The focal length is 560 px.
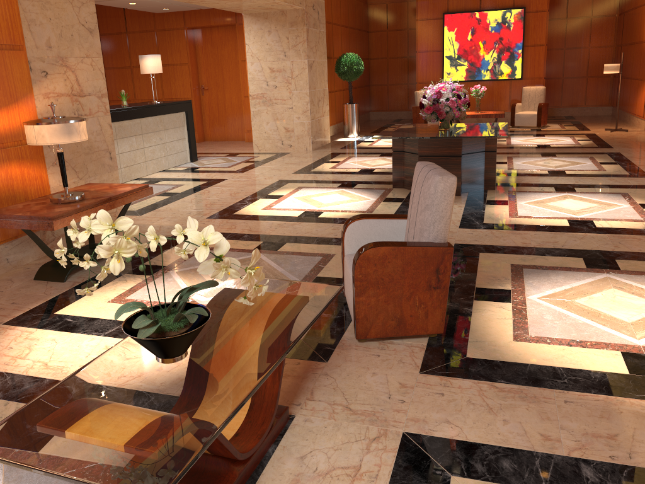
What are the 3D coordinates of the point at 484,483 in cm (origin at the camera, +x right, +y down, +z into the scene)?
(62, 101, 213)

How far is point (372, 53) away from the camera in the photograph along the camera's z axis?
56.7 feet

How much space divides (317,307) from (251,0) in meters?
7.80

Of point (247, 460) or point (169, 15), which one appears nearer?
point (247, 460)

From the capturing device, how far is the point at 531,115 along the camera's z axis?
13.4m

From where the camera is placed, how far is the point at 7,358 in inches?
129

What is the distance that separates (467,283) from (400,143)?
352cm

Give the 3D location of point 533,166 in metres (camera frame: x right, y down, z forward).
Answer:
(3.23, -0.81, 8.55)

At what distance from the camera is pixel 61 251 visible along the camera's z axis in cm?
205

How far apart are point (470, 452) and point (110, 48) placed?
45.2ft

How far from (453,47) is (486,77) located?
116cm

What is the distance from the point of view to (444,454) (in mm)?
2301

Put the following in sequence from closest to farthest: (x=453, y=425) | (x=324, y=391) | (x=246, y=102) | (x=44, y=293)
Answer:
(x=453, y=425) → (x=324, y=391) → (x=44, y=293) → (x=246, y=102)

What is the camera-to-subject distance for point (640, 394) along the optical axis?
2.65 m

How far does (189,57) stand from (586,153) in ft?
29.1

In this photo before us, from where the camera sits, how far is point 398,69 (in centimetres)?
1717

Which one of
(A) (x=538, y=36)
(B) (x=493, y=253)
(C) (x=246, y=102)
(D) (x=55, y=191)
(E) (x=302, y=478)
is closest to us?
(E) (x=302, y=478)

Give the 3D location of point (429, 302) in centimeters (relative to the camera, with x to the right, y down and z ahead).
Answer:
(61, 48, 320)

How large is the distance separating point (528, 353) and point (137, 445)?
219cm

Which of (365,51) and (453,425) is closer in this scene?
(453,425)

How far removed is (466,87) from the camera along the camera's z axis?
1465cm

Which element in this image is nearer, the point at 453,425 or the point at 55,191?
the point at 453,425

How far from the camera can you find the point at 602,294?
3792mm
